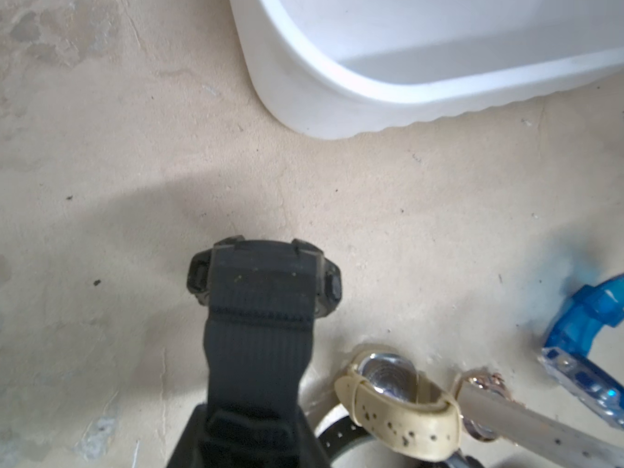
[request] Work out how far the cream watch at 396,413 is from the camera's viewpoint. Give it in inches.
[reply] 4.6
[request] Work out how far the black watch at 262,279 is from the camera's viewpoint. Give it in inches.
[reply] 3.0
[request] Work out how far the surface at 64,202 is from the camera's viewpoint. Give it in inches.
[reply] 4.8
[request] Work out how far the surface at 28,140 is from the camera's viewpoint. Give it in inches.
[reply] 4.7
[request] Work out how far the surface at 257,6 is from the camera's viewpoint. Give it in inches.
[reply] 4.0
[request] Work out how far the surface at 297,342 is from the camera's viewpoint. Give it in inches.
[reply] 2.8
